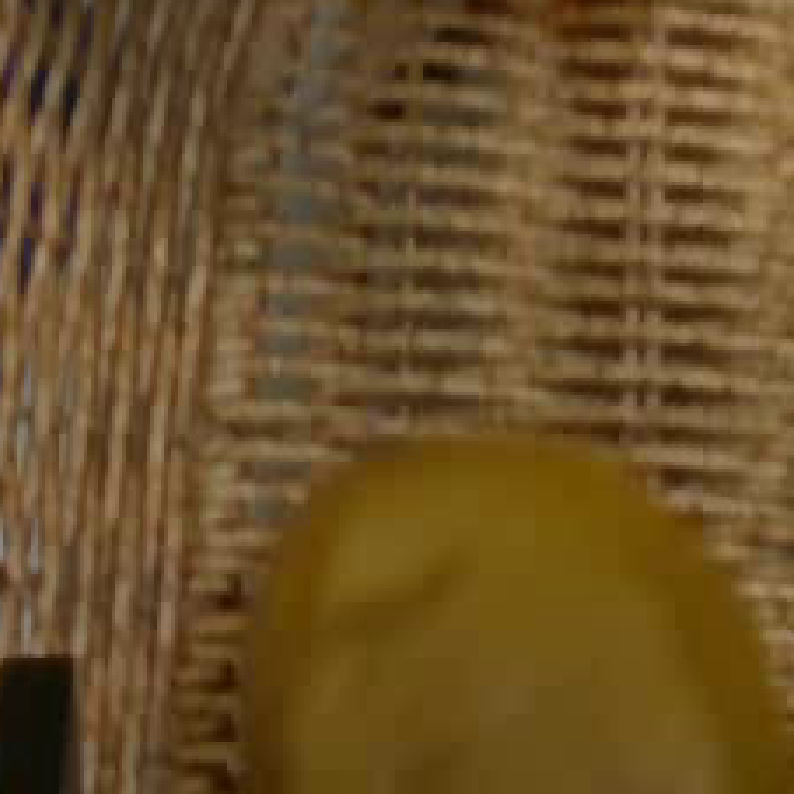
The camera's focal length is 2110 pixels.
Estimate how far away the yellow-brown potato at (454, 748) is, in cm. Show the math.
Actual span ≈ 4.8 cm
Endpoints: (246, 761), (791, 729)
Span in pixels = √((791 − 246)² + (761 − 729)²) = 546 px
Distance = focal length × actual span / span in pixels = 2110 × 4.8 / 546 = 18.5 cm
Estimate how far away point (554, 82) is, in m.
0.261
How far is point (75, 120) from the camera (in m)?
0.253
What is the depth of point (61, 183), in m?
0.250
